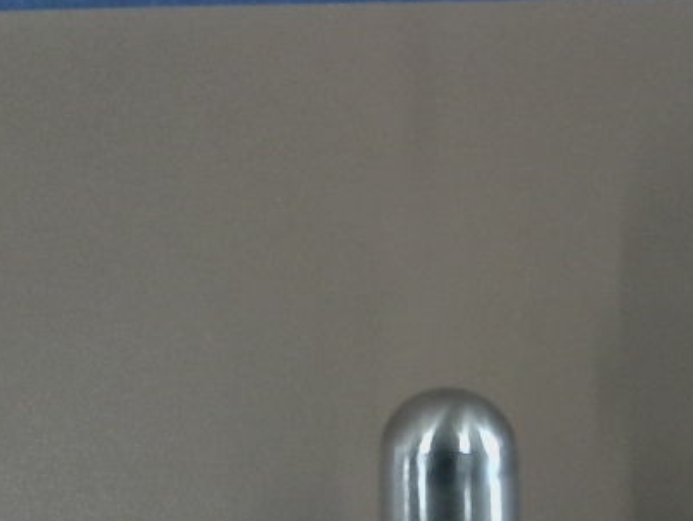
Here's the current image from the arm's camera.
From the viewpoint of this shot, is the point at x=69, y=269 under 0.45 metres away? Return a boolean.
true
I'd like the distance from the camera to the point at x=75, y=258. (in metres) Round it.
Around 0.23 metres.
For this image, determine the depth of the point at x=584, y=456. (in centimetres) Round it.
Around 20 centimetres.
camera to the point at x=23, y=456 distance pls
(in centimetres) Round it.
Close to 24 centimetres.
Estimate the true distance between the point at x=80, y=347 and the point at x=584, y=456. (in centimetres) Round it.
It comes to 14 centimetres.
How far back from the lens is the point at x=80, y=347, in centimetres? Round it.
Maybe 23 centimetres.
